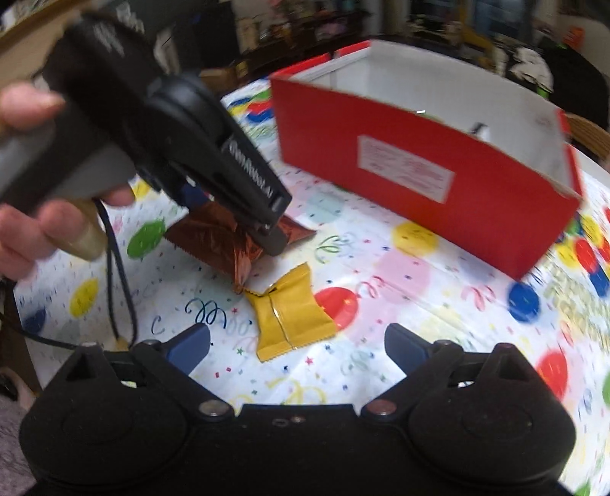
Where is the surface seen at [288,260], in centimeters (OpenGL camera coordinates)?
(-0.9, -0.1, -23.8)

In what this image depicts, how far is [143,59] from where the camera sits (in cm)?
8.1

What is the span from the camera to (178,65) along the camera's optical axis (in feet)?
6.18

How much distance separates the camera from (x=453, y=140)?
0.519 ft

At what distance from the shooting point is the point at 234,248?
0.18m

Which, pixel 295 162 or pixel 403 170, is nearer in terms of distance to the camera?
pixel 403 170

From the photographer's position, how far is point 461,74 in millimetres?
265

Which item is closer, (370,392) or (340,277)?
(370,392)

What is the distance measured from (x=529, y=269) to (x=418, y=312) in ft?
0.36

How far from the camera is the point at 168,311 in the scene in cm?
22.1

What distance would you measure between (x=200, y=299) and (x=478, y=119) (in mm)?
399

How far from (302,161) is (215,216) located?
0.13 meters

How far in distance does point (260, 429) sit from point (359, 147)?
22.4 cm

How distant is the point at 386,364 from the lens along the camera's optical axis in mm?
181

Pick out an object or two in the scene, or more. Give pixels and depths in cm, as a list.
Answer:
- yellow wrapped sweet [290,317]: 18.9 cm

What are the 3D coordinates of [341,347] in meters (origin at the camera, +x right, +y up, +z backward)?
(0.030, -0.061, -0.192)

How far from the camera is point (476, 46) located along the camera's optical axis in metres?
2.63

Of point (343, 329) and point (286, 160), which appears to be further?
point (286, 160)
